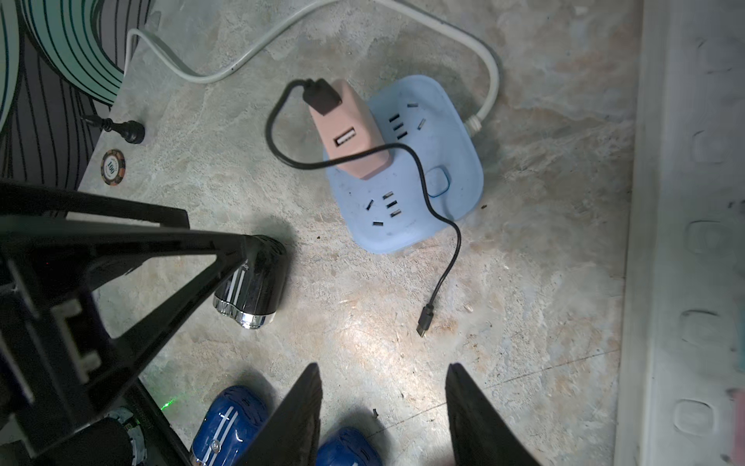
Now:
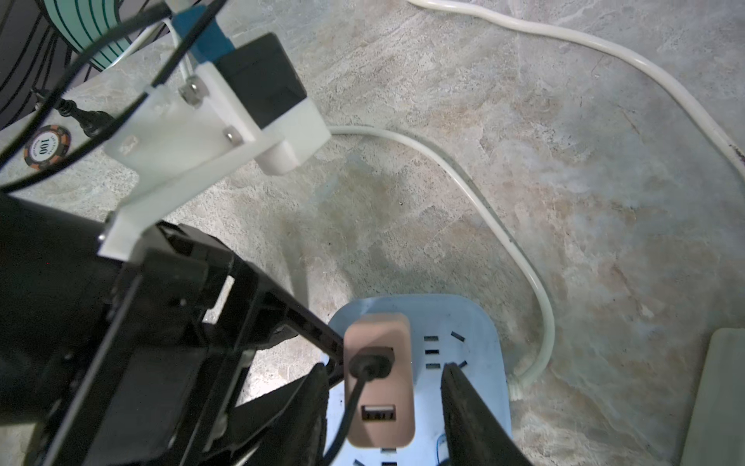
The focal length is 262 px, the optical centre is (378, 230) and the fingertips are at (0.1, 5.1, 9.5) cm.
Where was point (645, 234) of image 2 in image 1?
out of view
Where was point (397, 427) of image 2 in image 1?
[358, 139]
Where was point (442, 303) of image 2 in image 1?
[394, 88]
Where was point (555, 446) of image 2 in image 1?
[529, 159]
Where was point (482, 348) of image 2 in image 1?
[432, 101]
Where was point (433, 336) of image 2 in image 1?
[395, 115]
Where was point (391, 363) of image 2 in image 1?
[337, 99]
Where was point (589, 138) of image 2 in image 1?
out of view
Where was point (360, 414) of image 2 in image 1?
[334, 144]
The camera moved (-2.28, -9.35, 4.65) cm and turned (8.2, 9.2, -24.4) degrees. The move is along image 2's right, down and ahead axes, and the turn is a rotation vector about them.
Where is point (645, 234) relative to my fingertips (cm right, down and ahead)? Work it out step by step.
In image 1: out of view, so can't triangulate
Estimated depth: about 16.8 cm
Right of the camera = (x - centre x) * depth / focal length = (645 - 378) * 16.8 / 262 = 17.1 cm
Down from the camera = (y - centre y) * depth / focal length = (234 - 230) * 16.8 / 262 = 0.3 cm
Offset = (right, down, depth) - fingertips = (17.1, 0.3, 16.8) - (0.1, 5.1, 9.5) = (17.0, -4.8, 7.3) cm
Between the fingers? no
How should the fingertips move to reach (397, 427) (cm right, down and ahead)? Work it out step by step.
In image 1: (358, 139)
Lens distortion: small
With the camera's turn undone = (358, 139) rotated by (-8.2, -9.2, 24.4) degrees = (349, 169)
Parallax in y = 169 - 427 = -258 px
Pixels from centre = 169 - 230 = -61 px
Depth = (focal length * move down - pixels from centre * move ahead) / parallax = (262 * (-9.35) - (-61) * 4.65) / (-258) = (-2449.7 - (-283.65)) / (-258) = -2166.05 / (-258) = 8.4 cm
Right of the camera: about 0.6 cm
Down from the camera: about 5.9 cm
Offset = (right, down, depth) - fingertips = (0.6, 5.9, 8.4) - (0.1, 5.1, 9.5) = (0.5, 0.8, -1.1) cm
Between the fingers? yes
